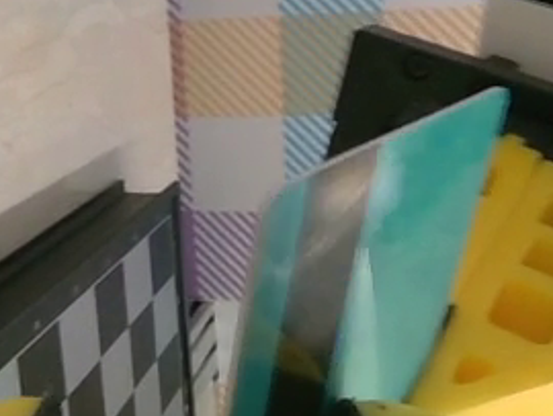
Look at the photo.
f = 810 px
depth order the credit card at <369, 318> vs the spot at <197, 222> - farther - the spot at <197, 222>
the spot at <451, 191> z-depth - 10 centimetres
the spot at <248, 212> observed depth - 74 centimetres
